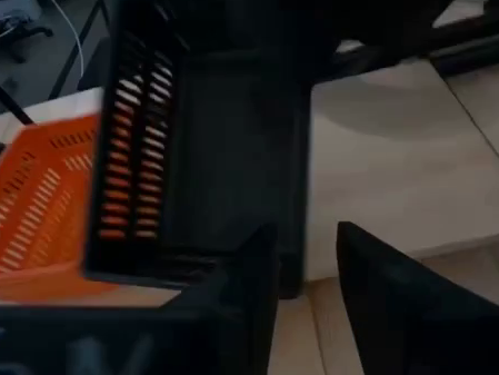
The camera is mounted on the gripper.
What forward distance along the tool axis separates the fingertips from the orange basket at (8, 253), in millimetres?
141
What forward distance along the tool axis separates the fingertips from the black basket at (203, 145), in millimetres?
132
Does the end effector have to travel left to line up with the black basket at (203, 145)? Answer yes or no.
yes
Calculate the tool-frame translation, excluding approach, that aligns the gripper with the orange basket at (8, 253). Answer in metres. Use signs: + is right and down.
(-0.222, 0.093)
